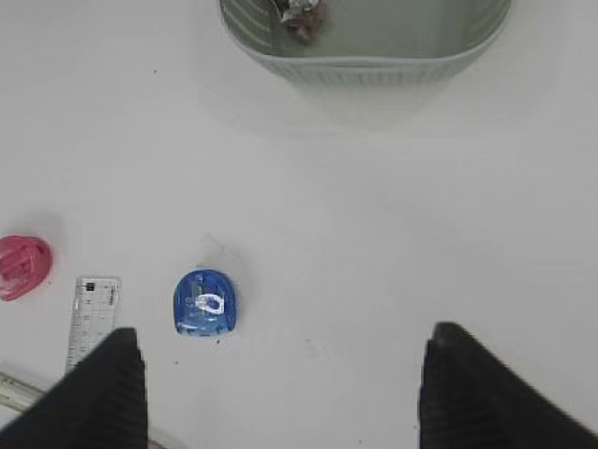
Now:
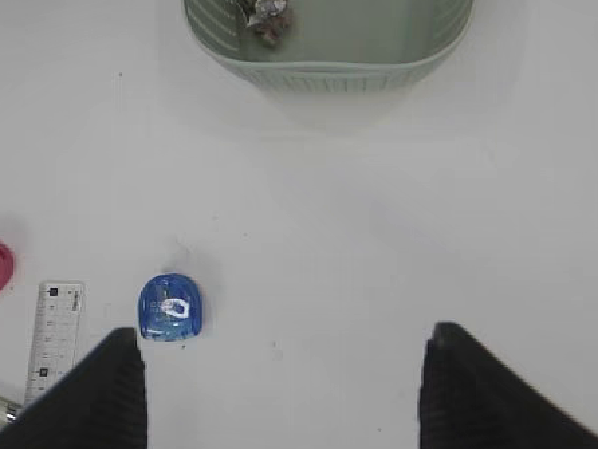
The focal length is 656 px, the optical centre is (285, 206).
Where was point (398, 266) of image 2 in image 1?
[434, 263]
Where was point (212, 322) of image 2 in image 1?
[246, 318]
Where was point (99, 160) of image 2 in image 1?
[134, 156]
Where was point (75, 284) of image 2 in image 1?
[111, 279]
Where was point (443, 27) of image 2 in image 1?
[480, 20]
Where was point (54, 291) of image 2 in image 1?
[90, 286]
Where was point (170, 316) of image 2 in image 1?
[205, 312]
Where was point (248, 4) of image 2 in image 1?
[282, 0]
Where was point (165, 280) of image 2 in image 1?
[200, 276]
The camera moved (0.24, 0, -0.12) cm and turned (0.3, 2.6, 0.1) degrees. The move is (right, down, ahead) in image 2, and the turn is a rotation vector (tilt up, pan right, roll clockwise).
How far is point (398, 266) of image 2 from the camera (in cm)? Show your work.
Match in image 1: (434, 263)
Lens distortion: small
Without the rotation = (434, 263) rotated by (-0.3, -2.6, -0.1) degrees = (403, 266)
Parallax in x = 403 - 398 = 5 px, too small to triangulate
Depth: about 40.2 cm
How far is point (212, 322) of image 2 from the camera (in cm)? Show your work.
Match in image 1: (246, 318)
Lens distortion: small
Without the rotation = (246, 318) rotated by (-0.3, -2.6, -0.1) degrees = (216, 322)
Parallax in x = 216 - 212 = 4 px, too small to triangulate
Depth: about 41.3 cm
